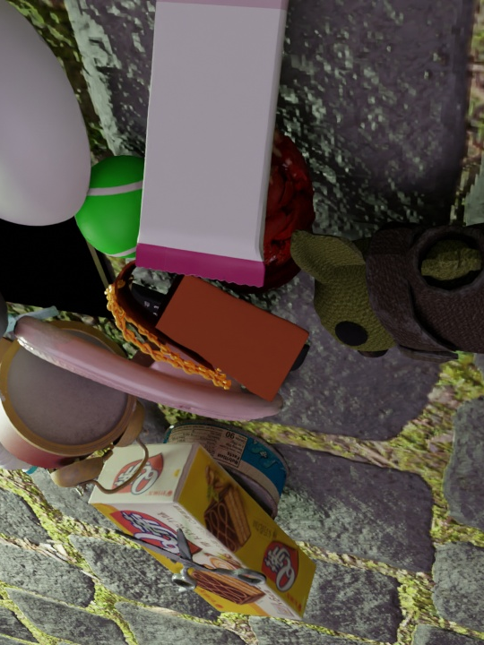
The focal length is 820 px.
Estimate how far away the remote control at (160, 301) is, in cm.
64.0
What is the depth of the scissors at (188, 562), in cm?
75.7
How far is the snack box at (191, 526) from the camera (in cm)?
78.8
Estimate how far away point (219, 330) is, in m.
0.498
